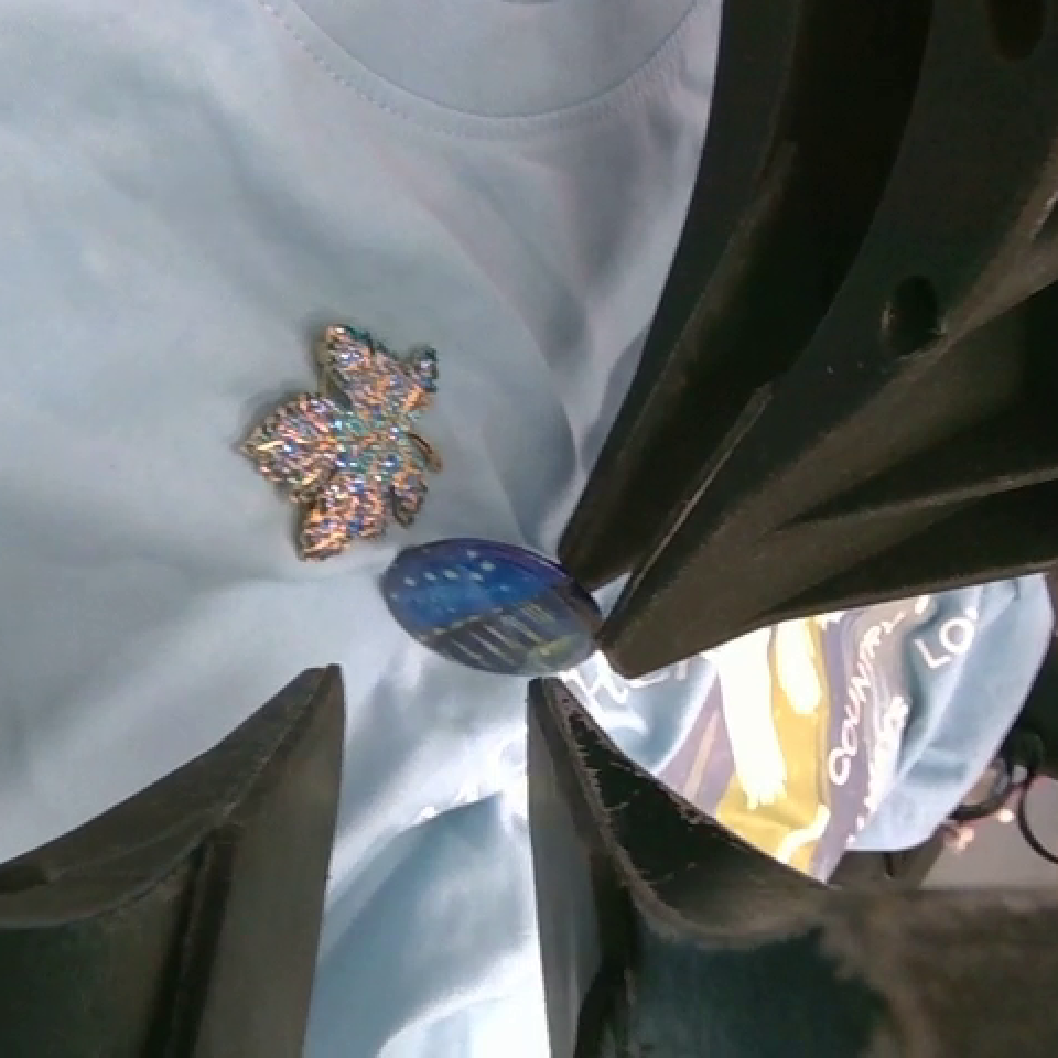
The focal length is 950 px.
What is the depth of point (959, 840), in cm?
47.3
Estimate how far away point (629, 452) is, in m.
0.164
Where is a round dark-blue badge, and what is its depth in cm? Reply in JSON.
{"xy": [486, 600], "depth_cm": 18.0}
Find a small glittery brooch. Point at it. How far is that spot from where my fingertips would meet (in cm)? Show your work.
Where the fingertips would meet: at (434, 690), depth ~ 14.8 cm
Small glittery brooch: at (336, 446), depth ~ 16.9 cm
Ahead = object depth - fingertip depth = 16.9 - 14.8 = 2.1 cm
Right of the fingertips ~ -1.8 cm
Down from the fingertips ~ -4.0 cm
Distance = sqrt(ahead**2 + right**2 + down**2) = sqrt(2.1**2 + (-1.8)**2 + (-4.0)**2) = 4.9 cm
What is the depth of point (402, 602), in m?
0.187
